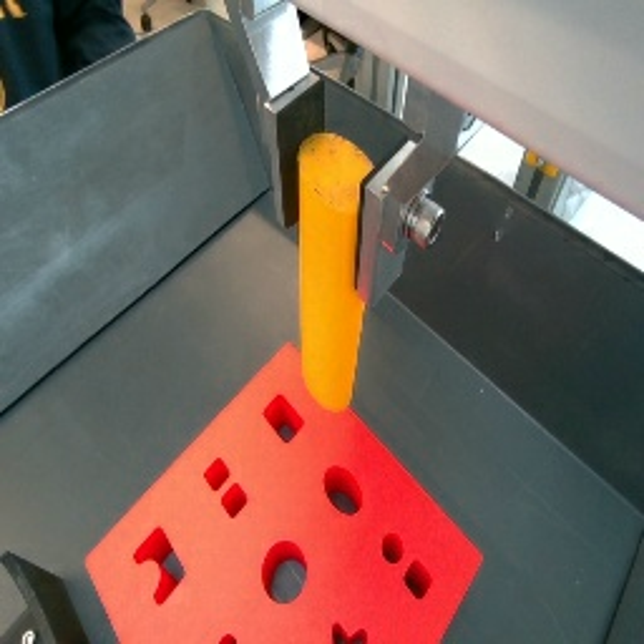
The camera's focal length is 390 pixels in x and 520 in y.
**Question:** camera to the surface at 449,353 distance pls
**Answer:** ~45.3 centimeters.

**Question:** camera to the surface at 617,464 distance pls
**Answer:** ~36.6 centimeters.

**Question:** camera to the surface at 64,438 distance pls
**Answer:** ~41.7 centimeters.

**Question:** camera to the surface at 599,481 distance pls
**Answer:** ~38.1 centimeters.

